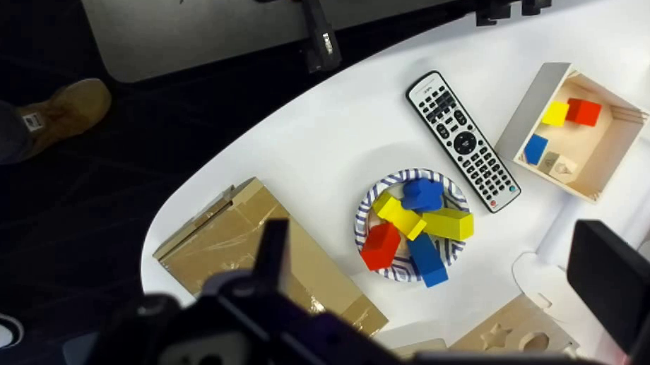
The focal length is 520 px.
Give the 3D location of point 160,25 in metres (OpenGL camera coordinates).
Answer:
(-0.150, 0.143, -0.472)

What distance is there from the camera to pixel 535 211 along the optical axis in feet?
2.344

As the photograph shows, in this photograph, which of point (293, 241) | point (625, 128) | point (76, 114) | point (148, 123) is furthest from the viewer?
point (148, 123)

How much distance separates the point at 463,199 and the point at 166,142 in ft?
3.182

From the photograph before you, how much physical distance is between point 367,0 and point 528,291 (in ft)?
1.591

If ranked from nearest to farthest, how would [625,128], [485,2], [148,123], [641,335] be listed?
[641,335] → [485,2] → [625,128] → [148,123]

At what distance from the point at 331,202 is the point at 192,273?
0.195 metres

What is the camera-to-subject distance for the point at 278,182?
2.178 feet

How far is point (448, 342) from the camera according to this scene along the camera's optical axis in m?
0.749

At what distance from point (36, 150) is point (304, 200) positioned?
887 mm

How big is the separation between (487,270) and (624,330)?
0.623 m

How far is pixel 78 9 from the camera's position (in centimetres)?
130.0

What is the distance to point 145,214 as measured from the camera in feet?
4.735

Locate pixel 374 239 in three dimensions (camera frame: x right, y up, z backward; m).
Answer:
(0.062, -0.072, -0.650)

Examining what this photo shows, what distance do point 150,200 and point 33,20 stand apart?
53.3 cm

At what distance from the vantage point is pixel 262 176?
0.660 metres

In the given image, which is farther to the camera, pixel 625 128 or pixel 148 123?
pixel 148 123

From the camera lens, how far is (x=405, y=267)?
682 mm

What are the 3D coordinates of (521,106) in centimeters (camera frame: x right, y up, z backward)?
(25.3, 9.8, -66.7)

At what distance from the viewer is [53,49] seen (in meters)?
1.318

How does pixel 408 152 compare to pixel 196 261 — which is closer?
pixel 196 261

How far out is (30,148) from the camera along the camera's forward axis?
1.222 m

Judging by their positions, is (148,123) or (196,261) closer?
(196,261)
